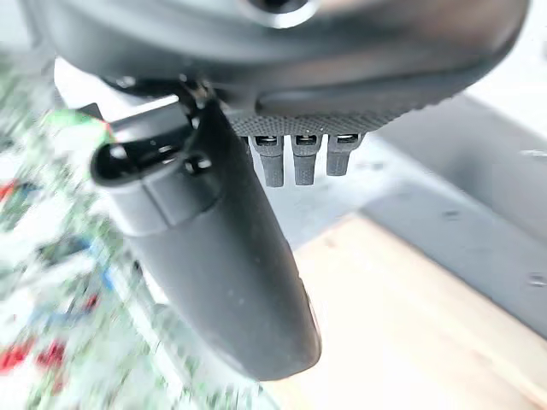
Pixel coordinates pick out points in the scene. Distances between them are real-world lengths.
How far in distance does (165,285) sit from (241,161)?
37 mm

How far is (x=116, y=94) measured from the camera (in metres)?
0.05

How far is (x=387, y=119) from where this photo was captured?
0.07 m

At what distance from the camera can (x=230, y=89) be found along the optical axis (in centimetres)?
5.2

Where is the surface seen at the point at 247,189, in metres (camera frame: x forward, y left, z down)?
(0.064, 0.006, -0.006)

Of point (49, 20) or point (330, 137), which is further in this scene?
point (330, 137)

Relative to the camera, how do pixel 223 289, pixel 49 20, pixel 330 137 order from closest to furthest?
pixel 49 20
pixel 223 289
pixel 330 137

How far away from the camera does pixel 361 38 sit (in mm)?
41

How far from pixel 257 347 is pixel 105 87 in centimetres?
7.8

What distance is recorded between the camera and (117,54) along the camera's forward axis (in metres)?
0.04

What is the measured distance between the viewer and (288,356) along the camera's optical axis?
0.09m

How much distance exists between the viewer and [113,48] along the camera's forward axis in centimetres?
4.3

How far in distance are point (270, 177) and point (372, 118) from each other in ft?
0.32

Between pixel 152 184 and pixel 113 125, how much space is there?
1.5cm

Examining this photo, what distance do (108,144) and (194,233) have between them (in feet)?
0.08

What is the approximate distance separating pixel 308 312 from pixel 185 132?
0.07 metres

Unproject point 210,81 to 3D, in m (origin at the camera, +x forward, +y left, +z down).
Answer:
(0.050, 0.012, -0.025)

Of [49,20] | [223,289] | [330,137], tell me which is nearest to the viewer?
[49,20]

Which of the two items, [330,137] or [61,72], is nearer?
[61,72]

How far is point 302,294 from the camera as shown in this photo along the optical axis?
8.9cm

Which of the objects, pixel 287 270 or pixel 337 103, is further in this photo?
pixel 287 270

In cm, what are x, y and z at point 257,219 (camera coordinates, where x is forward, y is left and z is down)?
(6.7, 0.4, 0.2)

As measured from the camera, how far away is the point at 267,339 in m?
0.08
